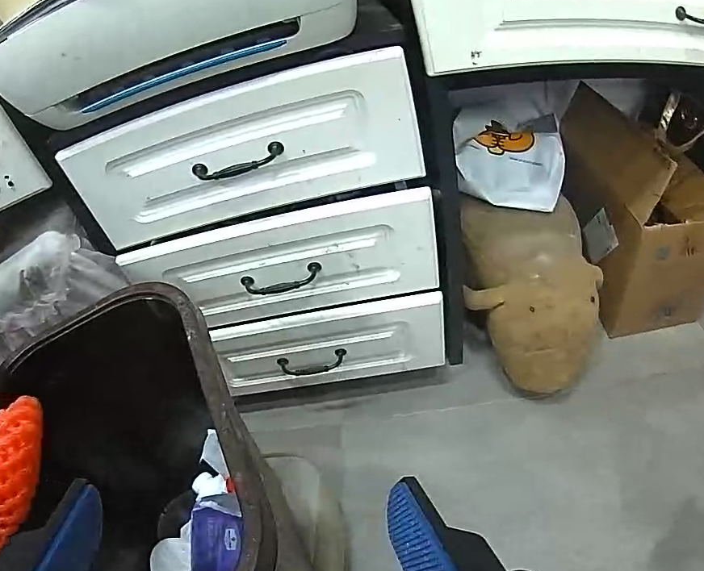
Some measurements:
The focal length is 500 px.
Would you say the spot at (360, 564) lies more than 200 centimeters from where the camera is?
No
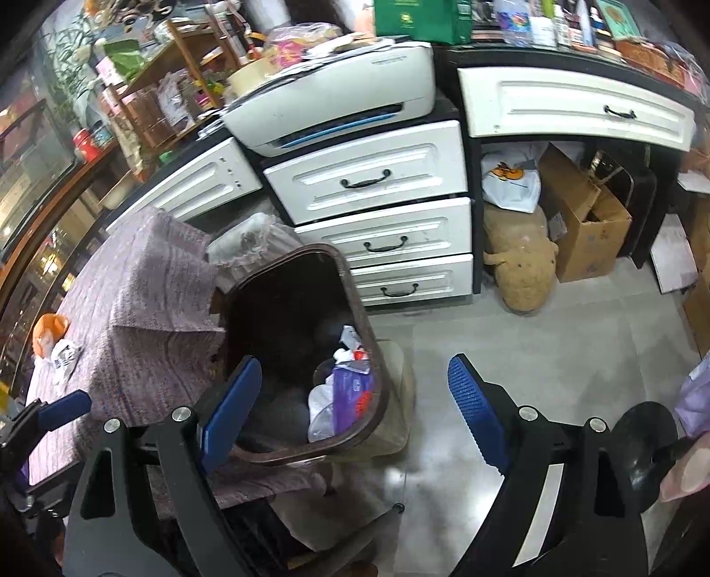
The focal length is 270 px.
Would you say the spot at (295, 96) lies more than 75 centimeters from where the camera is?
No
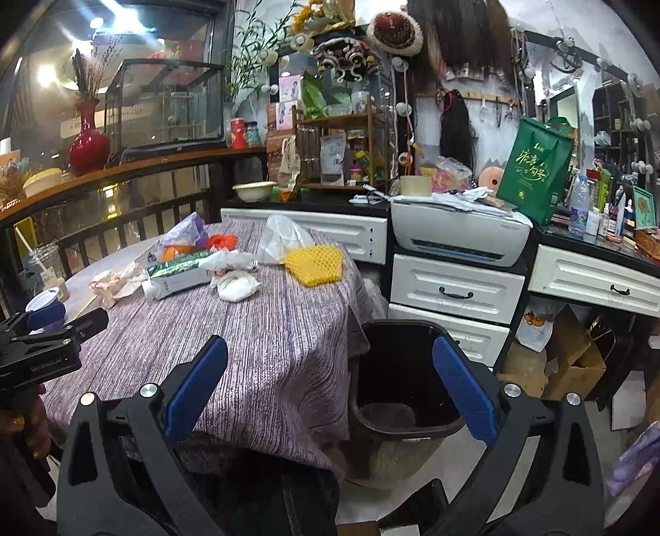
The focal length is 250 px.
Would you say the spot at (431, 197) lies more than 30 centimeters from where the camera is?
Yes
